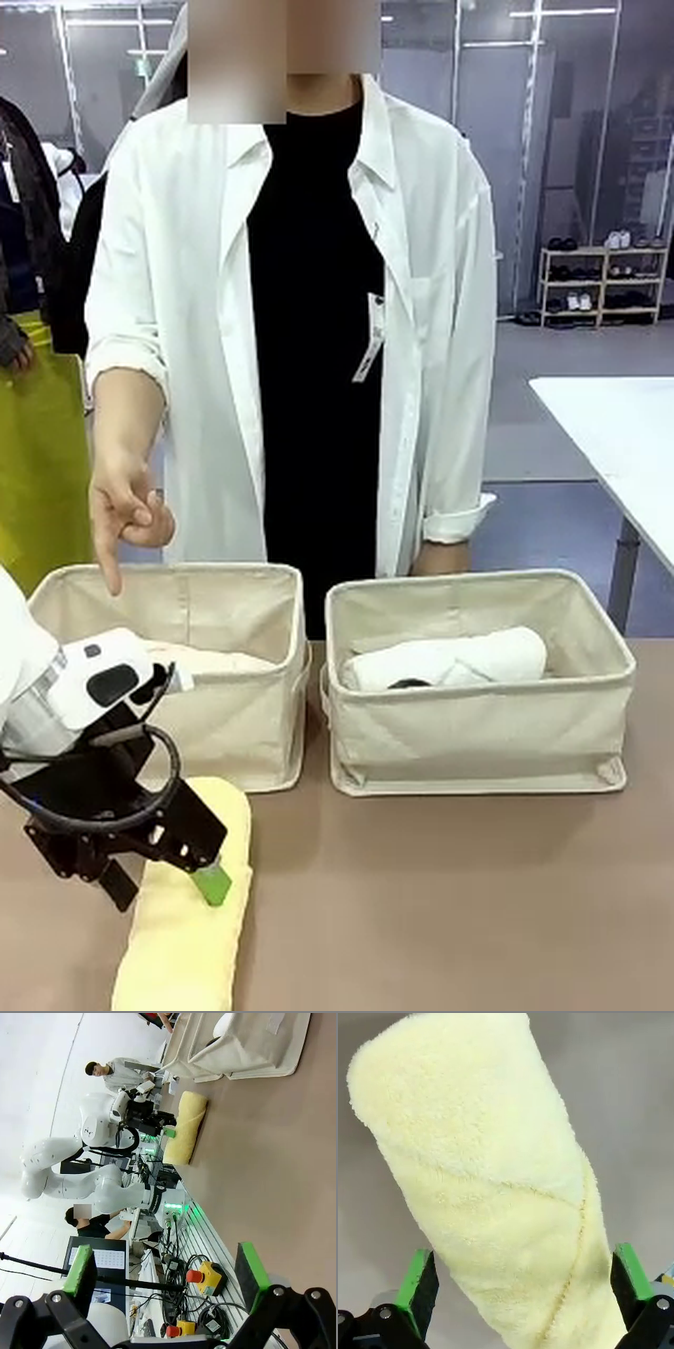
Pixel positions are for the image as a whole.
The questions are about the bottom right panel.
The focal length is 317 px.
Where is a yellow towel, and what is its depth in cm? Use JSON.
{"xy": [494, 1188], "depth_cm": 11.6}
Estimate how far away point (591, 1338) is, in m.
0.151
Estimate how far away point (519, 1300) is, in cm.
13.4
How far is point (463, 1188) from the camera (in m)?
0.114
